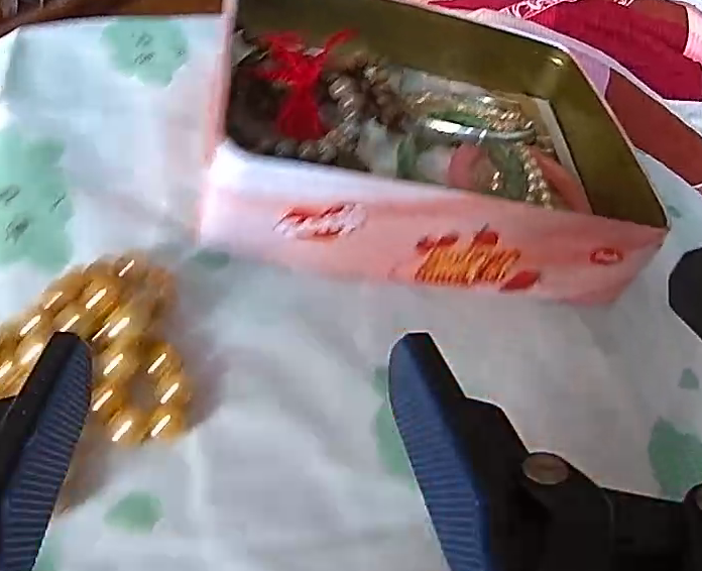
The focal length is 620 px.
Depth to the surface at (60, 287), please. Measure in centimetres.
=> Close to 17.1 cm.
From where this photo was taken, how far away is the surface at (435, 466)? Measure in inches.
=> 3.9 in.
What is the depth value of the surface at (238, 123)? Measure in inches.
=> Depth: 9.0 in.
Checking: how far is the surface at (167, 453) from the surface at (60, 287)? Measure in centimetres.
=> 5.9 cm
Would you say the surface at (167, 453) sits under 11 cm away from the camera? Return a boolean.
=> false
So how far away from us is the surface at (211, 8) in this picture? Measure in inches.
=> It's about 65.8 in away.
